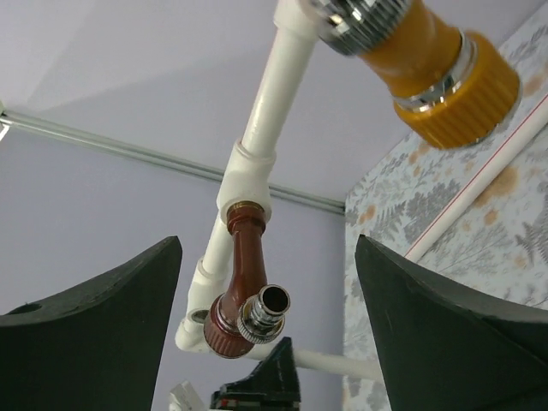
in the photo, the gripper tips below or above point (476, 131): Below.
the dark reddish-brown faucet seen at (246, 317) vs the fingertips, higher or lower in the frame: Lower.
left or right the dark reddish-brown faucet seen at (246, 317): Left.
